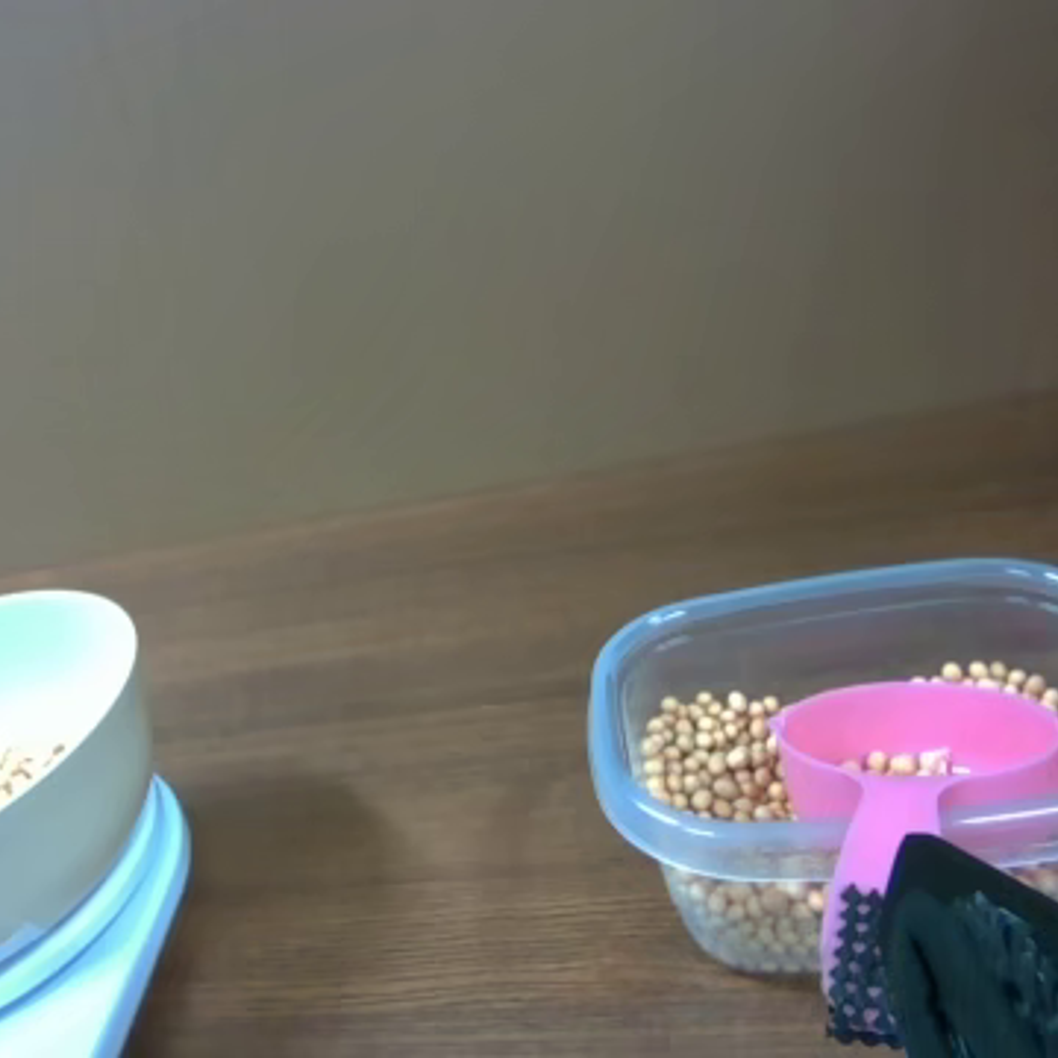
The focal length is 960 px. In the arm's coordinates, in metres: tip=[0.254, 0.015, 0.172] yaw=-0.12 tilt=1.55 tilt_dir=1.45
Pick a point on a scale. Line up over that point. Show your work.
Scale: pixel (54, 1000)
Going straight down, the gripper lands: below the image
Error right in the image: about -0.160 m
Error up in the image: about 0.136 m
Image right, in the arm's axes = (cos(yaw), sin(yaw)) = (cos(-0.12), sin(-0.12)) = (0.993, -0.120)
Image up, in the arm's axes = (-sin(yaw), cos(yaw)) = (0.120, 0.993)
Move = error right * image right + error up * image up = -0.160 * (0.993, -0.120) + 0.136 * (0.120, 0.993) = (-0.143, 0.154) m
Target = tip + move = (0.254, 0.015) + (-0.143, 0.154) = (0.111, 0.169) m
Distance to move = sqrt((-0.143)^2 + 0.154^2) = 0.210 m
Lined up before the move (within 0.02 m)? 0.210 >= 0.02, so no
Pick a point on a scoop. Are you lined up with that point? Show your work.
Scoop: pixel (1000, 736)
Going straight down, the gripper lands: below the image
Error right in the image: about 0.139 m
Error up in the image: about 0.152 m
Image right, in the arm's axes = (cos(yaw), sin(yaw)) = (cos(-0.12), sin(-0.12)) = (0.993, -0.120)
Image up, in the arm's axes = (-sin(yaw), cos(yaw)) = (0.120, 0.993)
Move = error right * image right + error up * image up = 0.139 * (0.993, -0.120) + 0.152 * (0.120, 0.993) = (0.156, 0.134) m
Target = tip + move = (0.254, 0.015) + (0.156, 0.134) = (0.410, 0.149) m
Distance to move = sqrt(0.156^2 + 0.134^2) = 0.206 m
Lined up (within 0.02 m)? 0.206 >= 0.02, so no
